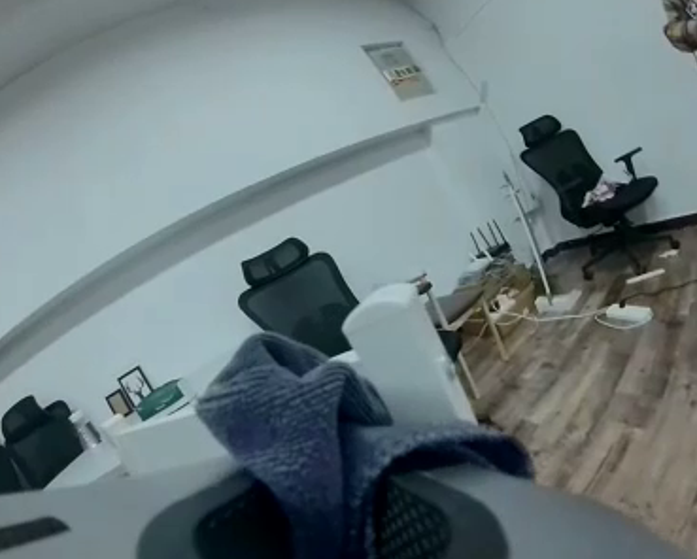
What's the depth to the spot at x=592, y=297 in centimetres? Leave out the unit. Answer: 138
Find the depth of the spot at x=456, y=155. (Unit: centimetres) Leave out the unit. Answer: 208
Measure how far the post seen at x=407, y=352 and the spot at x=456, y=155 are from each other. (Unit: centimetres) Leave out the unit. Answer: 236
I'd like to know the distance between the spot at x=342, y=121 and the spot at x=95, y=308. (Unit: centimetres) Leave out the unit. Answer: 179
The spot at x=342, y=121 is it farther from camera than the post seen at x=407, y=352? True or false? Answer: true
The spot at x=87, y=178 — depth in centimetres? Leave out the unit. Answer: 115
